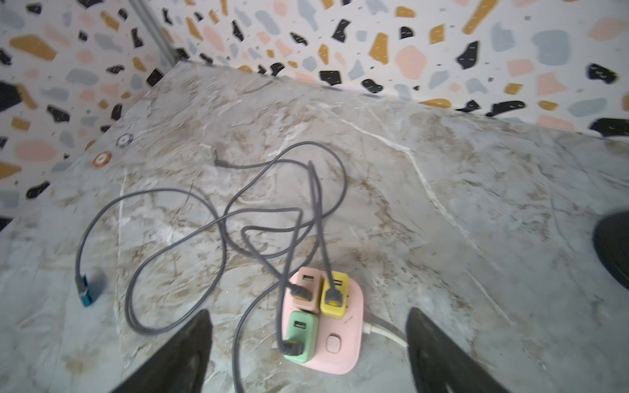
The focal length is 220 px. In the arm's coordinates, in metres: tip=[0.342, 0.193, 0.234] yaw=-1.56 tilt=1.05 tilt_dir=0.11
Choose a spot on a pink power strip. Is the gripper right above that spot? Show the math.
Pink power strip: pixel (339, 334)
Going straight down, the gripper lands at: (336, 338)
Error right in the image ≈ 0.003 m
Error up in the image ≈ 0.003 m
Image right, in the arm's axes = (cos(yaw), sin(yaw)) = (cos(-1.56), sin(-1.56)) = (0.011, -1.000)
Image up, in the arm's axes = (-sin(yaw), cos(yaw)) = (1.000, 0.011)
Move = error right × image right + error up × image up = 0.003 × (0.011, -1.000) + 0.003 × (1.000, 0.011) = (0.003, -0.003) m
New position = tip + move = (0.342, 0.193) + (0.003, -0.003) = (0.345, 0.190) m
Distance to move = √(0.003² + (-0.003)²) = 0.004 m
Lined up (within 0.02 m)? 0.004 < 0.02, so yes
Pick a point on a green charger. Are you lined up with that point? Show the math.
Green charger: pixel (302, 329)
Going straight down, the gripper lands at: (336, 338)
Error right in the image ≈ -0.030 m
Error up in the image ≈ 0.005 m
Image right, in the arm's axes = (cos(yaw), sin(yaw)) = (cos(-1.56), sin(-1.56)) = (0.011, -1.000)
Image up, in the arm's axes = (-sin(yaw), cos(yaw)) = (1.000, 0.011)
Move = error right × image right + error up × image up = -0.030 × (0.011, -1.000) + 0.005 × (1.000, 0.011) = (0.005, 0.030) m
New position = tip + move = (0.342, 0.193) + (0.005, 0.030) = (0.347, 0.223) m
Distance to move = √(0.005² + 0.030²) = 0.030 m
Lined up (within 0.02 m)? 0.030 ≥ 0.02, so no
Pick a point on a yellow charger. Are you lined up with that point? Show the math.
Yellow charger: pixel (333, 310)
Going straight down, the gripper lands at: (336, 338)
Error right in the image ≈ 0.000 m
Error up in the image ≈ 0.021 m
Image right, in the arm's axes = (cos(yaw), sin(yaw)) = (cos(-1.56), sin(-1.56)) = (0.011, -1.000)
Image up, in the arm's axes = (-sin(yaw), cos(yaw)) = (1.000, 0.011)
Move = error right × image right + error up × image up = 0.000 × (0.011, -1.000) + 0.021 × (1.000, 0.011) = (0.021, 0.000) m
New position = tip + move = (0.342, 0.193) + (0.021, 0.000) = (0.363, 0.193) m
Distance to move = √(0.021² + 0.000²) = 0.021 m
Lined up (within 0.02 m)? 0.021 ≥ 0.02, so no
